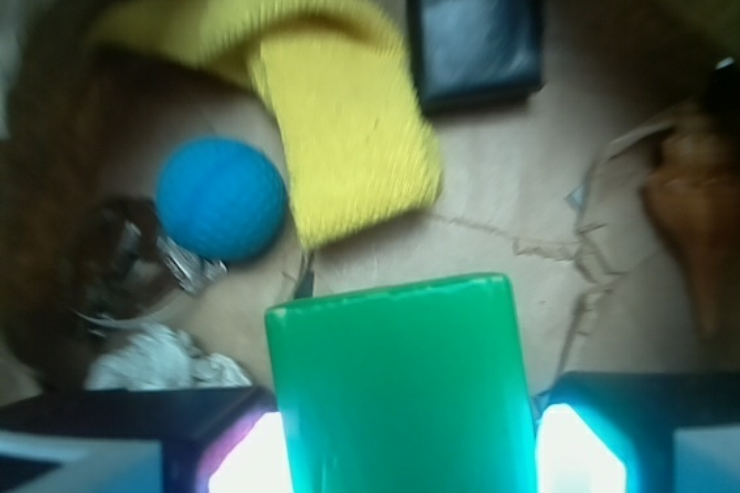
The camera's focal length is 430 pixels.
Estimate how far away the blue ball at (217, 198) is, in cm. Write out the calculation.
True size ~ 3.9 cm
Edges: (157, 189), (283, 208)
Apparent size = sqrt((283 - 157)**2 + (208 - 189)**2) = 127 px
Depth = focal length * true size / apparent size = 430 * 3.9 / 127 = 13.2 cm
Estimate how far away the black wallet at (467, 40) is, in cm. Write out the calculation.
True size ~ 4.7 cm
Edges: (410, 47), (542, 32)
Apparent size = sqrt((542 - 410)**2 + (47 - 32)**2) = 133 px
Depth = focal length * true size / apparent size = 430 * 4.7 / 133 = 15.2 cm
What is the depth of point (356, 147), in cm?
13.2
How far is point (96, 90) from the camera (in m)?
0.153
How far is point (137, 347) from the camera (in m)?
0.156
